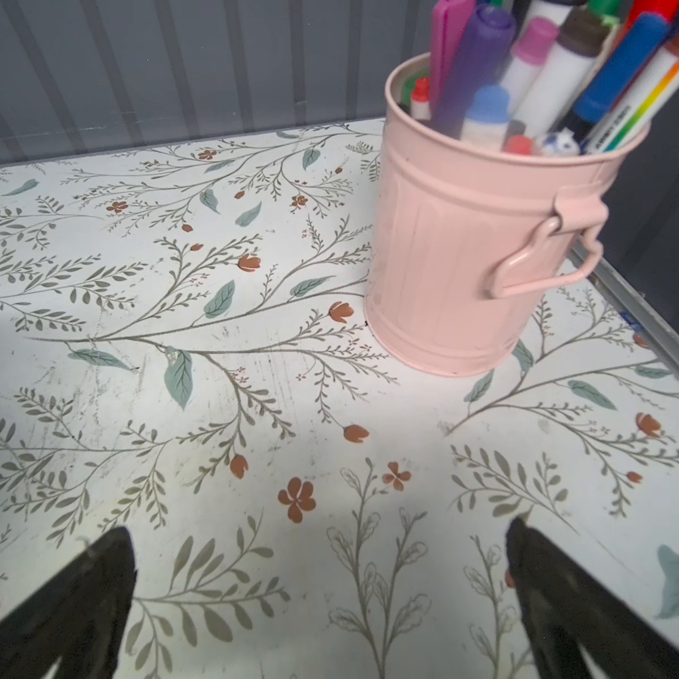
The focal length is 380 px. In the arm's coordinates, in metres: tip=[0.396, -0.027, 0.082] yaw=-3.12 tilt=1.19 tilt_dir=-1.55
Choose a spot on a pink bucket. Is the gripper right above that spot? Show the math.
Pink bucket: pixel (466, 247)
Where the gripper would land: (331, 603)
Error right in the picture ≈ 0.052 m
Error up in the picture ≈ 0.099 m
Picture right, in the arm's axes = (cos(yaw), sin(yaw)) = (cos(-3.12), sin(-3.12)) = (-1.000, -0.022)
Picture up, in the arm's axes = (-sin(yaw), cos(yaw)) = (0.022, -1.000)
Move = error right × picture right + error up × picture up = 0.052 × (-1.000, -0.022) + 0.099 × (0.022, -1.000) = (-0.050, -0.100) m
Goal = tip + move = (0.396, -0.027) + (-0.050, -0.100) = (0.346, -0.127) m
Length of the move = √((-0.050)² + (-0.100)²) = 0.112 m
Lined up (within 0.02 m)? 0.112 ≥ 0.02, so no
